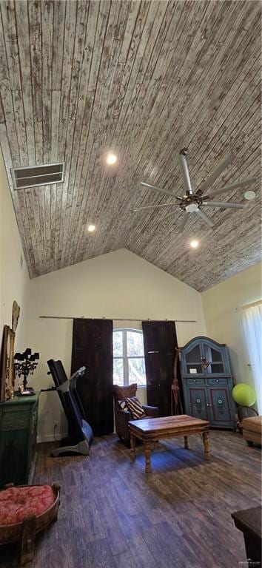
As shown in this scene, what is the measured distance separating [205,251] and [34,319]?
169 inches

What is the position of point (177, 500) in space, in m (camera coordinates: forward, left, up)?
(2.75, -0.52, -2.40)

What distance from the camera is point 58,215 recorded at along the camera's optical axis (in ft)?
13.3

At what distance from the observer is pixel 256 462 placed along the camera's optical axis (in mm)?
3719

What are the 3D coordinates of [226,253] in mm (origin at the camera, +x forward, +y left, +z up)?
(5648, -2185, 700)

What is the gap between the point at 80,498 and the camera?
2.89 meters

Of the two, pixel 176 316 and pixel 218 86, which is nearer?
pixel 218 86

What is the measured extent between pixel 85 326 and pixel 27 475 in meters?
3.22

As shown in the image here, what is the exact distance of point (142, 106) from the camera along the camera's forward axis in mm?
2834

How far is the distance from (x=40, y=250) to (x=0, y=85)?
3054 mm

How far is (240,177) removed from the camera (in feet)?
13.1

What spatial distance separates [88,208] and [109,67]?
2.19m

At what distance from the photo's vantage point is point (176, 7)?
6.84 feet

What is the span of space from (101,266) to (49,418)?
3.71 metres

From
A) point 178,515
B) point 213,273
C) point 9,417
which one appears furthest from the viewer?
point 213,273

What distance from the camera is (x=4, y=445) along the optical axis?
2924 mm

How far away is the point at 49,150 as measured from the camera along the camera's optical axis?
9.20ft

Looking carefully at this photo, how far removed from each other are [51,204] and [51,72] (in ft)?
5.82

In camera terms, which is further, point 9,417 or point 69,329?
point 69,329

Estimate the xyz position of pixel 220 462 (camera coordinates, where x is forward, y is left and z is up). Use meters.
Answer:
(3.75, -1.36, -2.71)

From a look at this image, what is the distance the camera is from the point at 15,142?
8.35 feet

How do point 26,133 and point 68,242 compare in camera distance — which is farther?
point 68,242

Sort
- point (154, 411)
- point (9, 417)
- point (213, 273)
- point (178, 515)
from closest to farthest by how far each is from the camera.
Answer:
point (178, 515)
point (9, 417)
point (154, 411)
point (213, 273)
